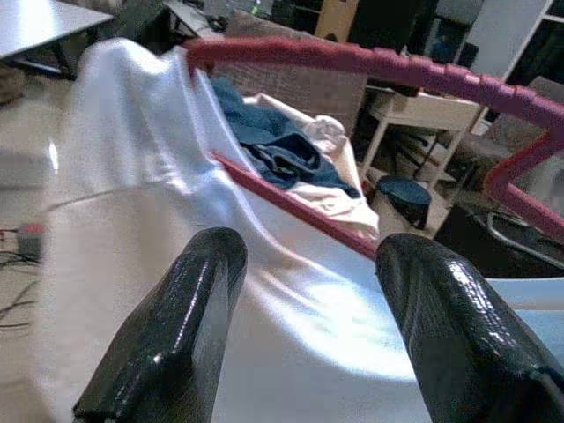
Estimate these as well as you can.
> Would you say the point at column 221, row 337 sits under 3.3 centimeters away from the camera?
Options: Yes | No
No
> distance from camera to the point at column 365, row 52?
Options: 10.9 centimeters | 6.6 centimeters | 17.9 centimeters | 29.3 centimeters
10.9 centimeters
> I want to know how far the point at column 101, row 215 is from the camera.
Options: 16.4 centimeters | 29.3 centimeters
16.4 centimeters
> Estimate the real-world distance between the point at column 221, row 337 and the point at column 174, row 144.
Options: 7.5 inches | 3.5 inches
3.5 inches
